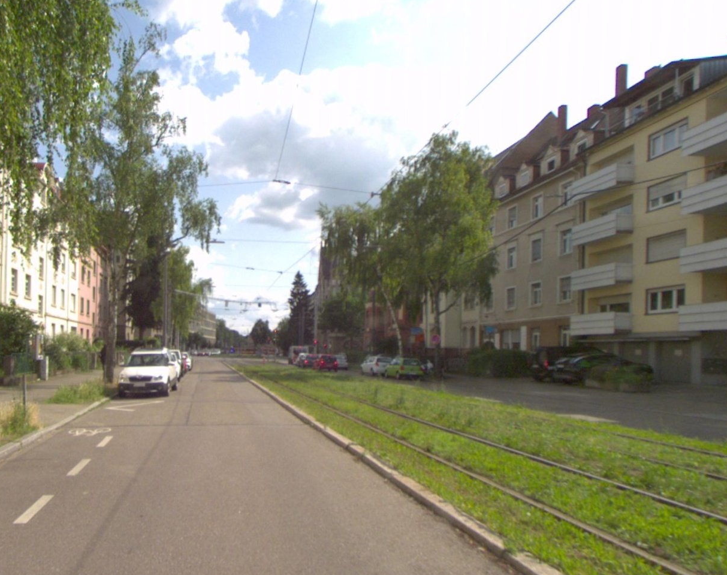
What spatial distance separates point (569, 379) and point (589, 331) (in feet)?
24.7

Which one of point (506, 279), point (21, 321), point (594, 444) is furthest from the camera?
point (506, 279)

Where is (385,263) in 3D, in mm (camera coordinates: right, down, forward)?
(890, -1641, 42512)

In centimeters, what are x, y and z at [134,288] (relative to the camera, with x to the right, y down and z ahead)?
(-2931, -15, 6466)

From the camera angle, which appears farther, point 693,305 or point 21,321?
point 693,305

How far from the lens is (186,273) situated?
56.9 meters

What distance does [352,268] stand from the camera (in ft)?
139

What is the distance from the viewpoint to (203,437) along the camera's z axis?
31.4 feet

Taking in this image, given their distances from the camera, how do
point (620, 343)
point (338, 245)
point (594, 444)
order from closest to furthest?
point (594, 444)
point (620, 343)
point (338, 245)

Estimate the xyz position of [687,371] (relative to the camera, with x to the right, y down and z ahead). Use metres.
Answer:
(15.49, 4.51, 32.27)

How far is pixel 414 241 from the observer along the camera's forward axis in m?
38.8

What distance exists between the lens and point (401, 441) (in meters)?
9.63

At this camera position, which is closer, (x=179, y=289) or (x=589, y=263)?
(x=589, y=263)

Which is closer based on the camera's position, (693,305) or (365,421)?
(365,421)

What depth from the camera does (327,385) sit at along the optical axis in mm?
23227

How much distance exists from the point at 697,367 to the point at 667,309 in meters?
5.05

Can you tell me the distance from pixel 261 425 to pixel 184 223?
34.2 feet

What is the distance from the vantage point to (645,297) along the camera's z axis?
34845mm

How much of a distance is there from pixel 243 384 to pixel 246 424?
1257 cm

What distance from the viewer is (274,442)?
8.95m

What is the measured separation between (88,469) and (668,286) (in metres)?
32.9

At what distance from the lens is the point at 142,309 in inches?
2648

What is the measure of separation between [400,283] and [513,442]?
3418 centimetres
